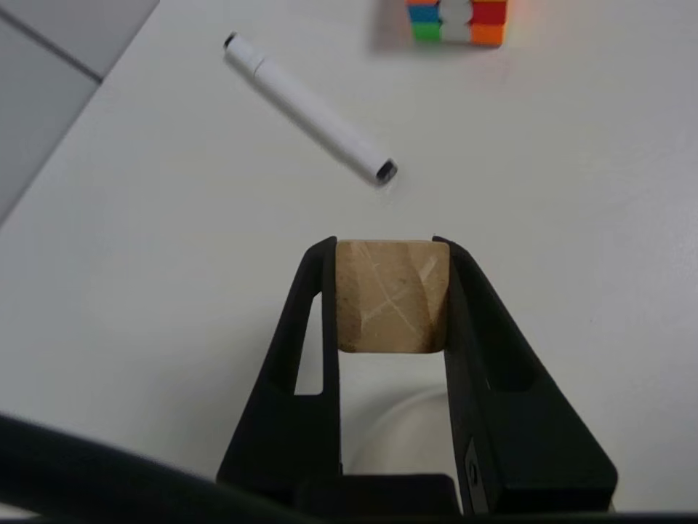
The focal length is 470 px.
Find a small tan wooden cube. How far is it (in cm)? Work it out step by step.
Pixel: (392, 274)
Endpoints: (390, 352), (392, 242)
Size in the image = sqrt((392 - 390)**2 + (352 - 242)**2) = 110 px
Actual size ~ 2.5 cm
Depth = focal length * actual size / size in the image = 470 * 2.5 / 110 = 10.7 cm
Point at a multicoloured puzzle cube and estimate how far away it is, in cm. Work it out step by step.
Pixel: (473, 26)
Endpoints: (411, 23), (505, 23)
Size in the image = 505 - 411 = 94 px
Actual size ~ 5.3 cm
Depth = focal length * actual size / size in the image = 470 * 5.3 / 94 = 26.5 cm
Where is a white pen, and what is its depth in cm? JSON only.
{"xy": [354, 148], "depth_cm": 28.6}
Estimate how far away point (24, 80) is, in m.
0.33
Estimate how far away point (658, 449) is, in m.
0.23
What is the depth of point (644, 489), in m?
0.23
